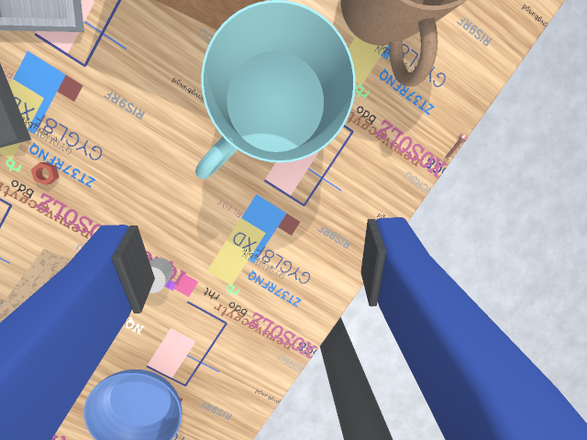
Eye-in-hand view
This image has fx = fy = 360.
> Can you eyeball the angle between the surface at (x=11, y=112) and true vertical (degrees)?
about 1 deg
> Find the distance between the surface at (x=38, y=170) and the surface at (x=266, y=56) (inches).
about 8.3in
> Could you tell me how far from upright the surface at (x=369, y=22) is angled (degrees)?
about 3 deg
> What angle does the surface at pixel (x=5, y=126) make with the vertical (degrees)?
about 73 deg
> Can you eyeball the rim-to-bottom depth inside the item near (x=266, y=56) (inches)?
about 3.7in
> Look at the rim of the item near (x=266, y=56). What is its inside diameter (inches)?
about 3.4in
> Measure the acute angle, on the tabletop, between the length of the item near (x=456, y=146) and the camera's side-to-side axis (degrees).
about 53 deg
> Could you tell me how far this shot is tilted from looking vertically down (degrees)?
about 12 deg
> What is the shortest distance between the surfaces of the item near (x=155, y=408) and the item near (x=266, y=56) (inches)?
about 7.5in
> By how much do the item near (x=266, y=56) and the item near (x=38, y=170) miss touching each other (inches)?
about 5.1in
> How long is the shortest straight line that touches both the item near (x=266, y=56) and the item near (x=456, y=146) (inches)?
about 4.5in
